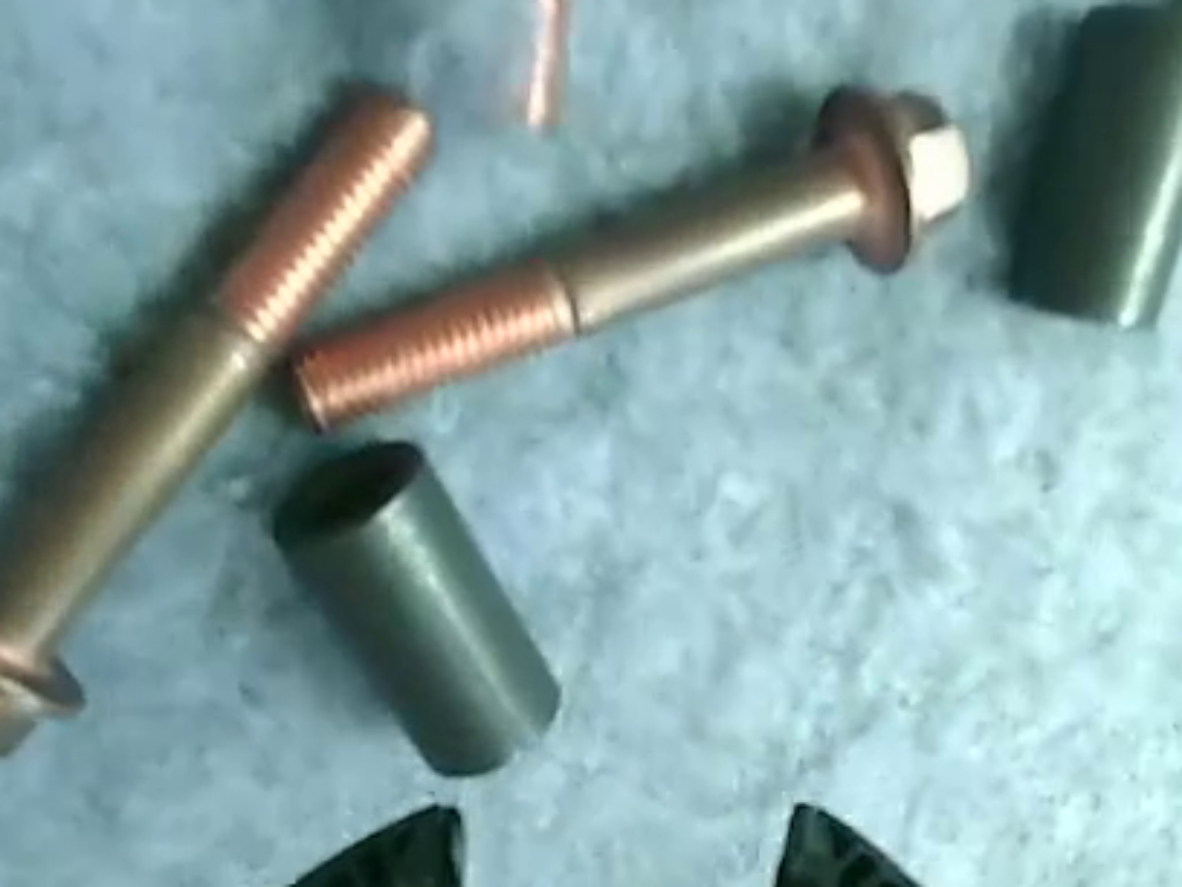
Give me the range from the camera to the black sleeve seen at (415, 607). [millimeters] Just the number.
133

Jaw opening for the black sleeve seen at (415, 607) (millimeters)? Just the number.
17

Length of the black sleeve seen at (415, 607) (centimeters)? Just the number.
3.9

